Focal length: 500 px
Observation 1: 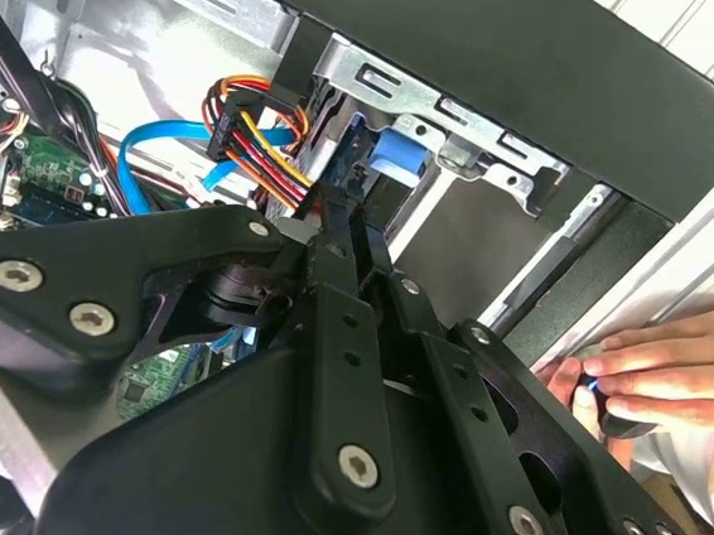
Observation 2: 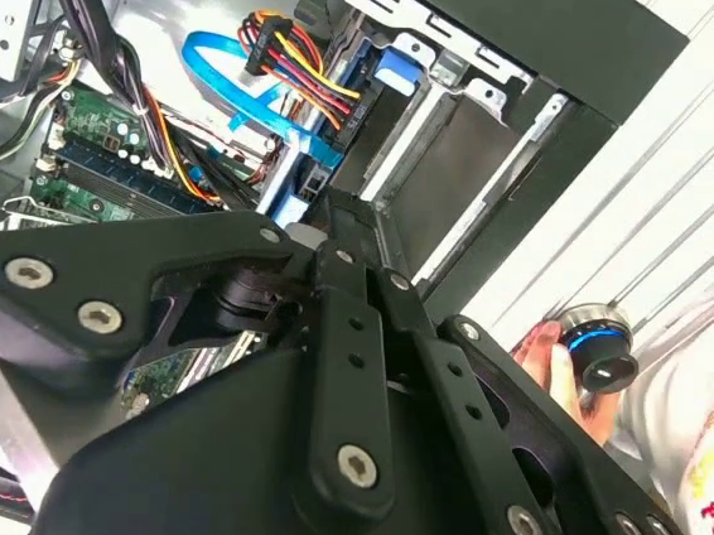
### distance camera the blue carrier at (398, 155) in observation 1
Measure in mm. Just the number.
159

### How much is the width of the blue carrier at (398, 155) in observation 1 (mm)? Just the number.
16

